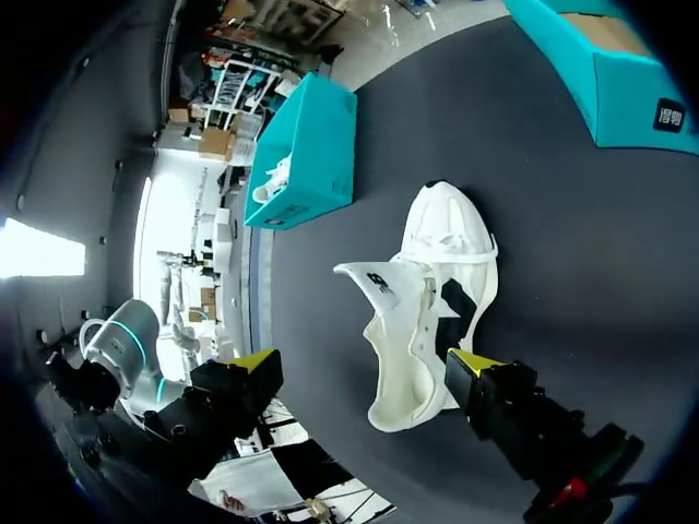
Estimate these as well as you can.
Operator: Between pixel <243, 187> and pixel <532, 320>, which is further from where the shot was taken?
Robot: pixel <243, 187>
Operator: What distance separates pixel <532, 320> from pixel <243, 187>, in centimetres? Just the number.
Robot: 186.8
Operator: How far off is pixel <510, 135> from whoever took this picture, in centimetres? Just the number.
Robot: 20.8
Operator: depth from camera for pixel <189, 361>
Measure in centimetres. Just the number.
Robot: 129.1
